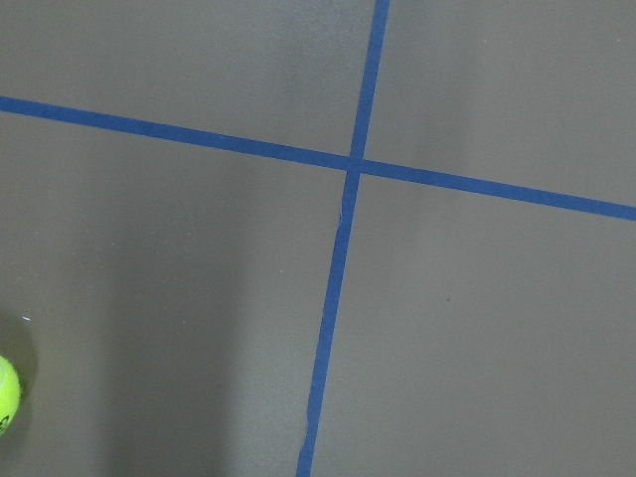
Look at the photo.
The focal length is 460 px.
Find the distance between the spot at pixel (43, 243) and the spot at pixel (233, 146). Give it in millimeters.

My estimate is 148 millimeters.

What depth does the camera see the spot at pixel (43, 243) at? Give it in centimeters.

Close to 31.8 centimeters.

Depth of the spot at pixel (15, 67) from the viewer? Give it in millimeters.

It's 314 millimeters away.

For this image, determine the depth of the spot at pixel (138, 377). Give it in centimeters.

It's roughly 32.3 centimeters from the lens.

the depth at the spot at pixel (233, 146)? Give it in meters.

Maybe 0.323 meters.

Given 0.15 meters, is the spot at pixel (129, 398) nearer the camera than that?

nope

